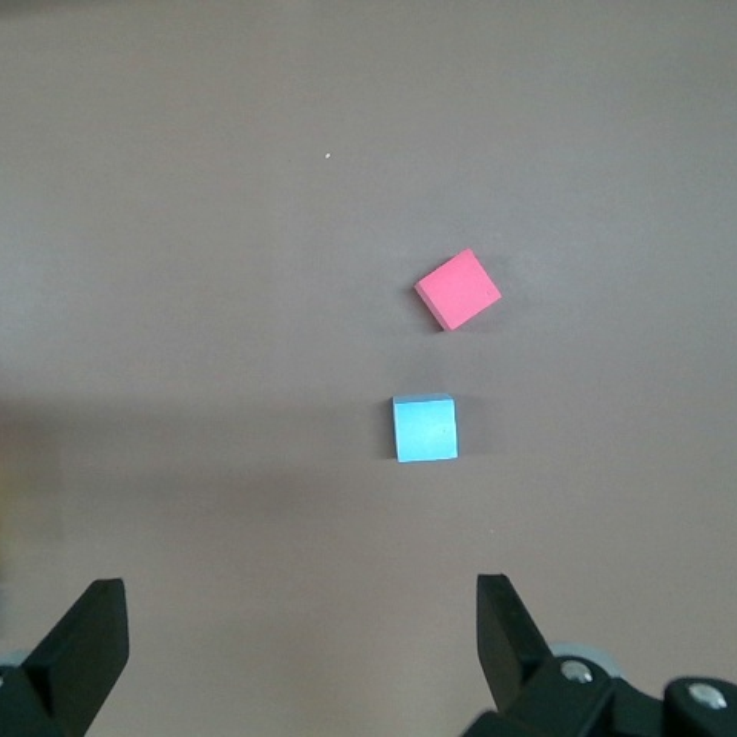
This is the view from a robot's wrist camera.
the light blue cube seen at [424, 418] lateral offset from the gripper axis = Right 97 millimetres
TCP approach distance the light blue cube seen at [424, 418] = 427 millimetres
